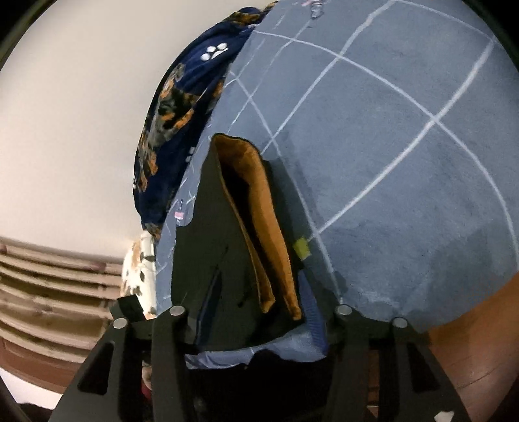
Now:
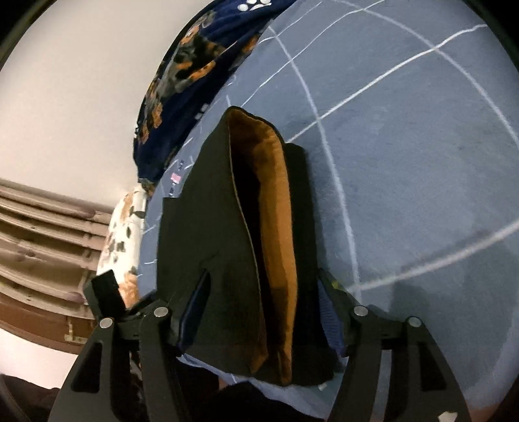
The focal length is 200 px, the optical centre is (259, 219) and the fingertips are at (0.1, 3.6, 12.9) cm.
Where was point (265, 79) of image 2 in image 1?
[235, 116]
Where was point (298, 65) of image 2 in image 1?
[254, 99]
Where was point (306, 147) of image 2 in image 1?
[268, 160]
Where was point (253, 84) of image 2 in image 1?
[227, 123]
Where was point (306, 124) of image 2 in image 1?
[265, 144]
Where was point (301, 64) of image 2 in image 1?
[256, 98]
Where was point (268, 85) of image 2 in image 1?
[237, 121]
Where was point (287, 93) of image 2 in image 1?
[250, 124]
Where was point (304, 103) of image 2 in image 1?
[261, 128]
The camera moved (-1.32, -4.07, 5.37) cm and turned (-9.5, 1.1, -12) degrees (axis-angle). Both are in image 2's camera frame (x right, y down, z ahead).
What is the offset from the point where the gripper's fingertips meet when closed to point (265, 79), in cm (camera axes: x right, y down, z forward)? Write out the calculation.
Match in image 1: (235, 116)
Lens distortion: too large to triangulate
Depth by eye ≈ 21.4 cm
Right of the camera ≈ 0.7 cm
Down from the camera ≈ -18.4 cm
Offset = (right, down, depth) − fingertips = (0.7, -18.4, 21.4) − (0.1, 3.6, 12.9) = (0.6, -22.0, 8.5) cm
Would closing now pinch that exact spot? no
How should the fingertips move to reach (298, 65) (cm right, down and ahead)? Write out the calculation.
Match in image 1: (254, 99)
Lens distortion: too large to triangulate
Depth by eye ≈ 16.8 cm
Right of the camera ≈ 4.3 cm
Down from the camera ≈ -16.9 cm
Offset = (right, down, depth) − fingertips = (4.3, -16.9, 16.8) − (0.1, 3.6, 12.9) = (4.2, -20.5, 3.9) cm
Would closing now pinch that exact spot? no
